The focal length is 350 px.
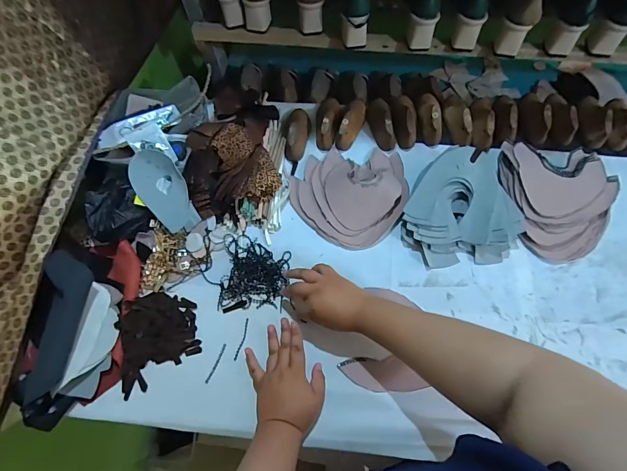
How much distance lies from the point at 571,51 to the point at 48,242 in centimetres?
108.4

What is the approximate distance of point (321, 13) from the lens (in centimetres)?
71.5

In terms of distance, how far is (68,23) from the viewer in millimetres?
646

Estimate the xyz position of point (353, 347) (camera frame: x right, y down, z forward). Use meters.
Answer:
(0.068, 0.188, 0.579)

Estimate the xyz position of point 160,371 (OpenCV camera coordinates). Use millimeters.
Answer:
(-255, 227, 576)

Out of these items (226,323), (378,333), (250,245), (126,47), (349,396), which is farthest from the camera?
(126,47)

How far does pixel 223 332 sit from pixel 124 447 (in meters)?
0.788

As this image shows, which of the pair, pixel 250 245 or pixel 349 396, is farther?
pixel 250 245

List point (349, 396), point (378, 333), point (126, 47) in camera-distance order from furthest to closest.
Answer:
1. point (126, 47)
2. point (349, 396)
3. point (378, 333)

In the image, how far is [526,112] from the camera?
2.417 feet

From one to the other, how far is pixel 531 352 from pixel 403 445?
10.04 inches

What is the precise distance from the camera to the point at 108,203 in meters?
0.635

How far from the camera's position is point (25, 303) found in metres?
0.587

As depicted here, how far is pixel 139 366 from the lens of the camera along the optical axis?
57.6 centimetres

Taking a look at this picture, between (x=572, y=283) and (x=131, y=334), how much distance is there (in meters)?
0.771

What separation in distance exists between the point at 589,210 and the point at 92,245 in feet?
3.073

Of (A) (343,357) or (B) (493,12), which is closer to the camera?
(A) (343,357)

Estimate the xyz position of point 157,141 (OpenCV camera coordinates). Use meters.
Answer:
(-0.323, -0.194, 0.716)

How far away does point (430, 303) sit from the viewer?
0.606 metres

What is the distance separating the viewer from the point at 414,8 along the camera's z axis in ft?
2.242

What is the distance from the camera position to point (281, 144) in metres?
0.739

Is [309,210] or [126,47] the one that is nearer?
[309,210]

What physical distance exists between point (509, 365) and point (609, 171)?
531 mm
